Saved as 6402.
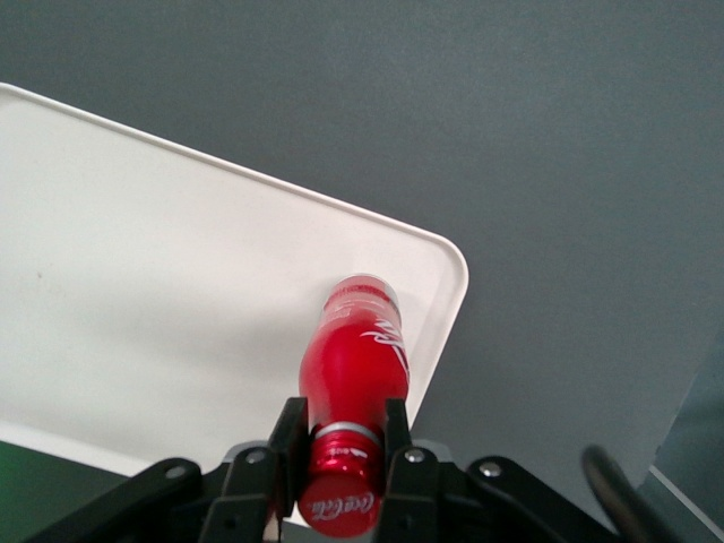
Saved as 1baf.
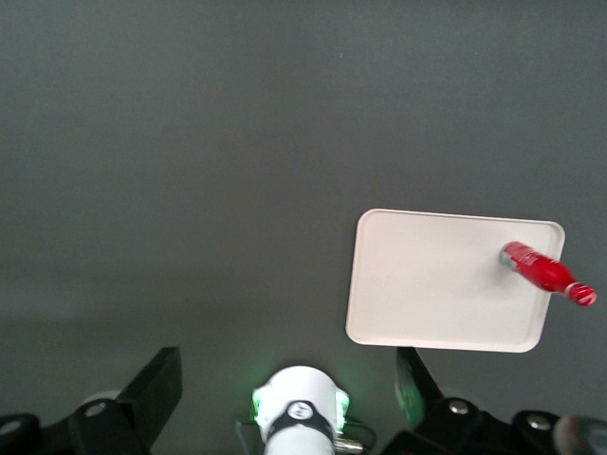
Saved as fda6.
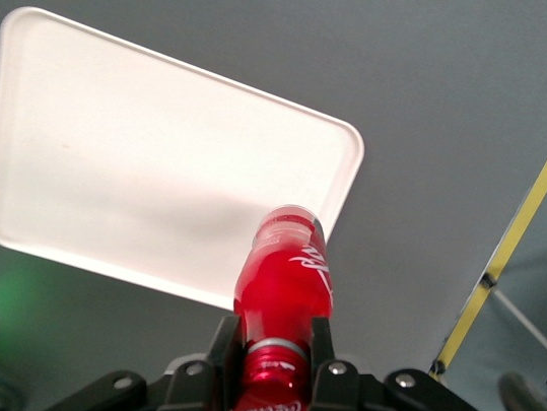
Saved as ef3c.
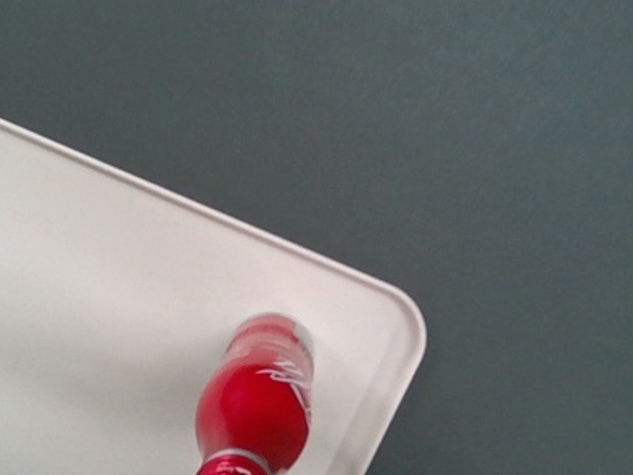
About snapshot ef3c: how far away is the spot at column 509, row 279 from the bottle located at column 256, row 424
Estimated: 20.1 centimetres.
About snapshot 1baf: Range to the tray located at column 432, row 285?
Around 67.5 centimetres.
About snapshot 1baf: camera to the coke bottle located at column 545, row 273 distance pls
The camera is 53.9 centimetres from the coke bottle located at column 545, row 273.
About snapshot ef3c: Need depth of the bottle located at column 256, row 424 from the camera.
I'd estimate 20.1 centimetres.
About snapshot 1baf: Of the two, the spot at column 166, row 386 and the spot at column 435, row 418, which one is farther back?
That's the spot at column 166, row 386.
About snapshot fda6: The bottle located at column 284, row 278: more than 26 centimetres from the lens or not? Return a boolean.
false
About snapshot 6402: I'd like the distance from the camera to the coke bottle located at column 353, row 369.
The depth is 15.7 centimetres.
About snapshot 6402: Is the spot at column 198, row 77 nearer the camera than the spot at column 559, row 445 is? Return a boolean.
true
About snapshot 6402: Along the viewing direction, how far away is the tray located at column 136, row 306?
31.9 centimetres from the camera.
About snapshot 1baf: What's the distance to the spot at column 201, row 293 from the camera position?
Around 67.7 centimetres.
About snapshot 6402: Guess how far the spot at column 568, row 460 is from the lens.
Close to 35.0 centimetres.
